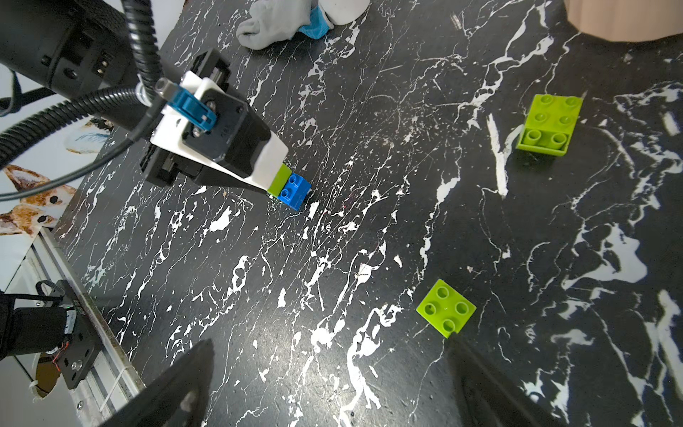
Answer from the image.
(1) In which direction, rightward or leftward from the camera, would a sideways sweep of the blue brick at (292, 194) bring it into contact with the lime-green brick at (444, 307)?
Solution: rightward
(2) Suppose wrapping paper unrolled sideways across the frame reached the lime-green brick at (444, 307) first and the blue brick at (292, 194) second. Which edge, right or left, did it start at?
Solution: right
